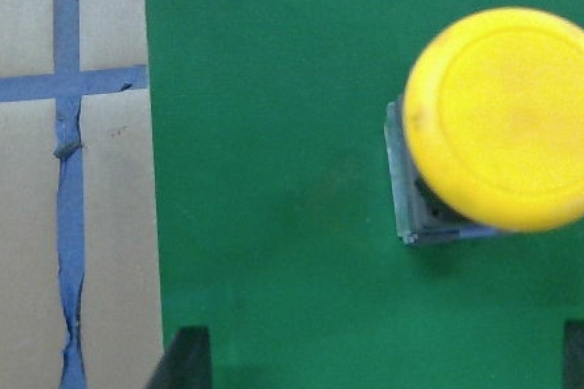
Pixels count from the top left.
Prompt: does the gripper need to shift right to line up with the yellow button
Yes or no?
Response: yes

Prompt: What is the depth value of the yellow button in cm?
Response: 12.3 centimetres

